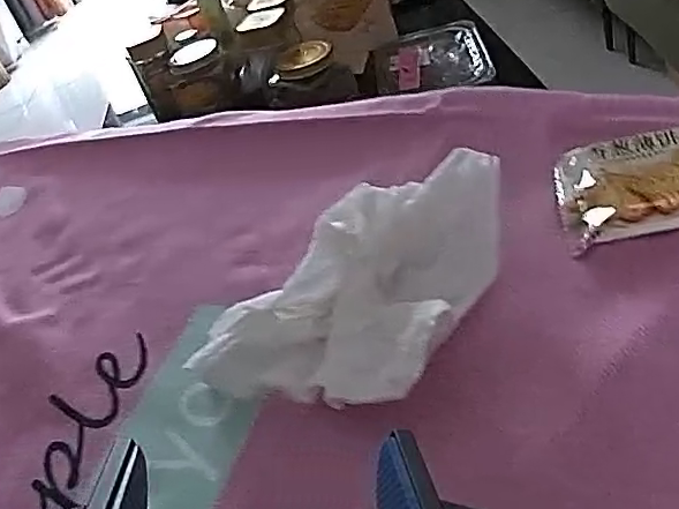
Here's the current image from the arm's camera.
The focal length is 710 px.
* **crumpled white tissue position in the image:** x=366, y=292
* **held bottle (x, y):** no held bottle visible
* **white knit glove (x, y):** not in frame
